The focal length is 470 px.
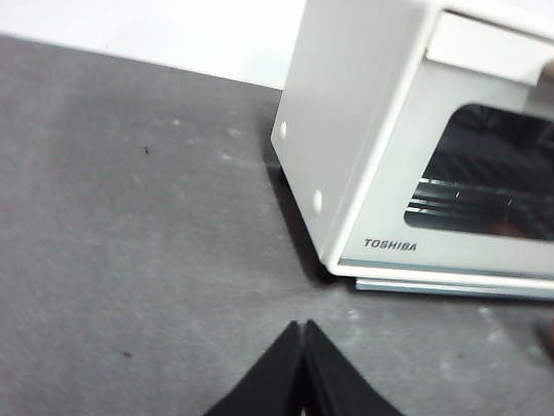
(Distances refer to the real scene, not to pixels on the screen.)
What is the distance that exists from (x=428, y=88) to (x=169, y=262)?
0.203m

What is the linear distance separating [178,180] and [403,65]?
0.244m

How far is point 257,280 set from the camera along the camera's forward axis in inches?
13.26

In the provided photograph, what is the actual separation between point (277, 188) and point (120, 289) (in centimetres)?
20.4

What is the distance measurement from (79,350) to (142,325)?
36mm

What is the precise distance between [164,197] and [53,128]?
0.141 m

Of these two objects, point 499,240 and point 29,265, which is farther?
point 499,240

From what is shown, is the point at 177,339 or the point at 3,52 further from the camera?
the point at 3,52

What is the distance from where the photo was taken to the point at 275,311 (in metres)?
0.313

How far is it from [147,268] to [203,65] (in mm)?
461

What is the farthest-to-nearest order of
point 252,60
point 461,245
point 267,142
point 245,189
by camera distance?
point 252,60 → point 267,142 → point 245,189 → point 461,245

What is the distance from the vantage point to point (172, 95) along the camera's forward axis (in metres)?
0.602

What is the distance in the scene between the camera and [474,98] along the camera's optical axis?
26.2 cm

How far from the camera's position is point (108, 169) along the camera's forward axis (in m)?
0.413

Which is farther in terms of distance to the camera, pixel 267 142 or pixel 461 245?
pixel 267 142

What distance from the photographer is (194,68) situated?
705 mm

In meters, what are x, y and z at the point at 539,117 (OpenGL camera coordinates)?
(0.160, 0.055, -0.280)

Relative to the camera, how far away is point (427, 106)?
259 mm

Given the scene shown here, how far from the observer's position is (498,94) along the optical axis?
10.35 inches

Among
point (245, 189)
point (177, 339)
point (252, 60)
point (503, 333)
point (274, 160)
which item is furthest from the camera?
point (252, 60)

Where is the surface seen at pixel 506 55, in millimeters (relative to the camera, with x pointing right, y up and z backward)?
(123, 82, -249)

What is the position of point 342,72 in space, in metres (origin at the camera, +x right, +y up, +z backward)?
(0.045, 0.093, -0.322)

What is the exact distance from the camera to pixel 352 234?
305 mm
